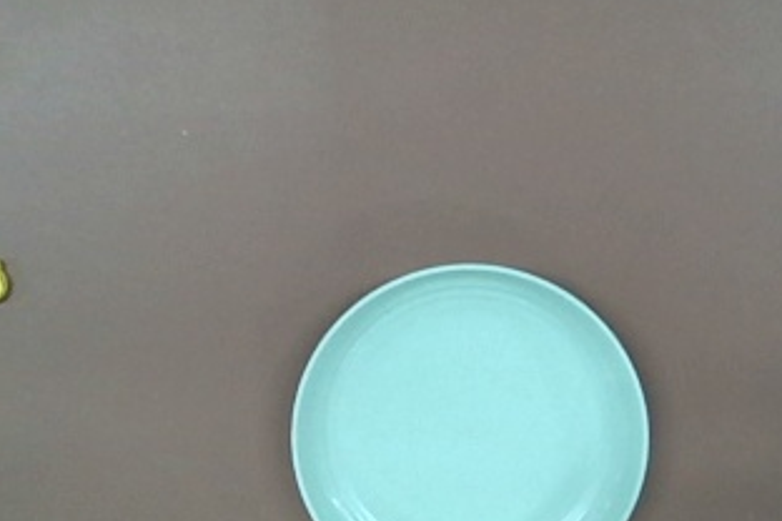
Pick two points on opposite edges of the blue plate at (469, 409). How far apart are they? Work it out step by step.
Actual size ≈ 19.6 cm
Opposite edges: (294, 438), (647, 438)
Size in pixels = 647 - 294 = 353 px
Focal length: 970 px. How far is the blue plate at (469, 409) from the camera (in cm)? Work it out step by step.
Distance from the camera = focal length * actual size / size in pixels = 970 * 19.6 / 353 = 53.9 cm
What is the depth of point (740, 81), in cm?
52.7
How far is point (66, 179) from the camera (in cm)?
55.2
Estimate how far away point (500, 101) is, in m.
0.535
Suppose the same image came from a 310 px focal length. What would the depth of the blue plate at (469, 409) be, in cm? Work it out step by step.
Distance from the camera = focal length * actual size / size in pixels = 310 * 19.6 / 353 = 17.2 cm
